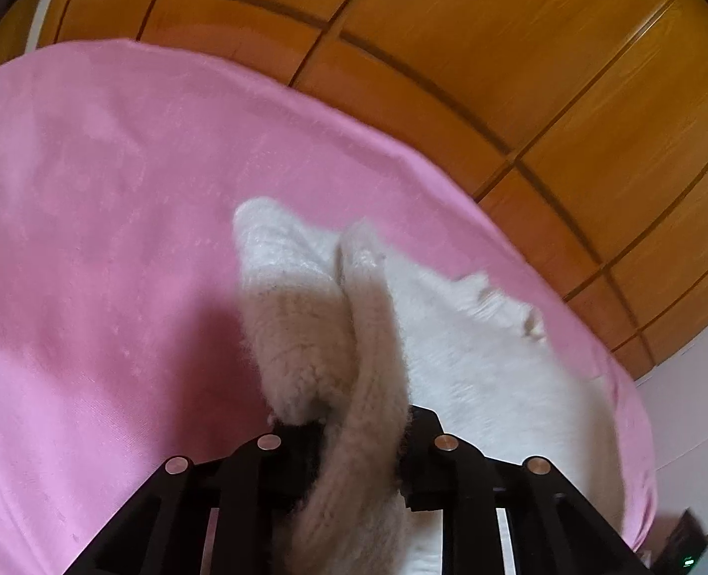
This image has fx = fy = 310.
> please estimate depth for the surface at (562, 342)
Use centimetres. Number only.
41.6
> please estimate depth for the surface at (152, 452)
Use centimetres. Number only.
8.5
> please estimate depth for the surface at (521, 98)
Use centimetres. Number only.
39.8
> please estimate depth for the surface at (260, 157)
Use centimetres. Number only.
24.5
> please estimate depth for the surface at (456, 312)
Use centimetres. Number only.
24.0
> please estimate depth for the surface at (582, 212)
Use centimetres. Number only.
50.5
